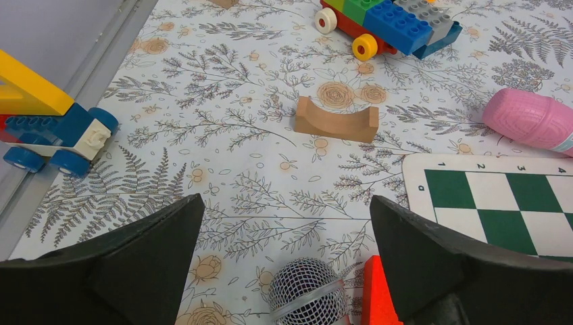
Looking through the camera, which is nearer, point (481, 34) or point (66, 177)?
point (66, 177)

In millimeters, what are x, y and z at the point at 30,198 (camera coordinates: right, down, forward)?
(-228, 29, 254)

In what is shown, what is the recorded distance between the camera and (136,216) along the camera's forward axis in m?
0.24

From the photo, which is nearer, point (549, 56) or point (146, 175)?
point (146, 175)

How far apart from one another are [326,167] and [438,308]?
0.19 metres

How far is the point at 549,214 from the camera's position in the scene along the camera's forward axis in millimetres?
243

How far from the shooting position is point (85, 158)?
0.24m

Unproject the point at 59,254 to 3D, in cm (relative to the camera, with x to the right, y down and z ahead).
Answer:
(-6.0, 2.3, 7.5)

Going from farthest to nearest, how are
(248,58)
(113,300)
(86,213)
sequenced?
(248,58) → (86,213) → (113,300)

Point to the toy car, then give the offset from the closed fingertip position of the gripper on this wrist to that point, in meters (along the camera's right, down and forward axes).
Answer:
[388,23], offset (0.106, -0.166, 0.149)

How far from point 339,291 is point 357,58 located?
0.863 feet

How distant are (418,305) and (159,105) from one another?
289mm

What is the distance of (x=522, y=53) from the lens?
1.148ft

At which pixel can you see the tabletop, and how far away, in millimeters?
(270, 170), 261 millimeters

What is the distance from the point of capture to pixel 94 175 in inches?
10.09

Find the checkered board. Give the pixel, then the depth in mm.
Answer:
(501, 204), 247 mm

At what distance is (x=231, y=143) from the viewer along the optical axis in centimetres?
27.5

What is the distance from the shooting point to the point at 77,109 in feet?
0.76

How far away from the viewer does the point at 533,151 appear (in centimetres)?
27.6

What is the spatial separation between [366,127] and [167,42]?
25.9 cm
